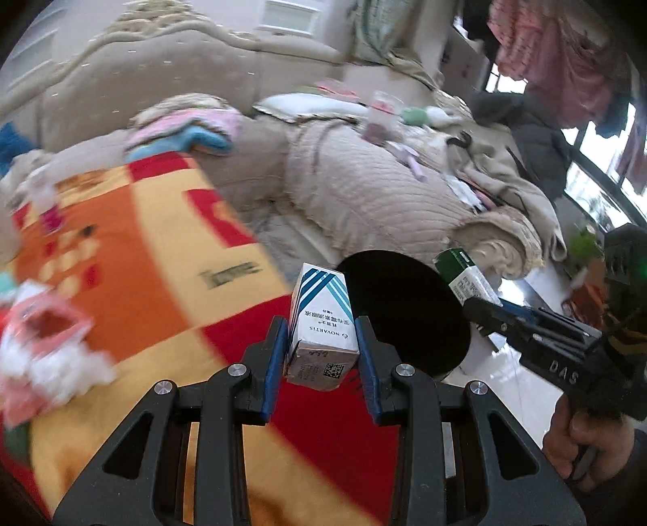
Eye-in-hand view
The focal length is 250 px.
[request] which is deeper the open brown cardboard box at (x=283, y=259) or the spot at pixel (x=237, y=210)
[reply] There isn't an open brown cardboard box in this view.
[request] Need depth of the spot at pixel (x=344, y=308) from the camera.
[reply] 4.9 inches
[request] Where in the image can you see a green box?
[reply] (x=465, y=275)
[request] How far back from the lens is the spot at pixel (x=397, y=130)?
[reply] 41.4 inches
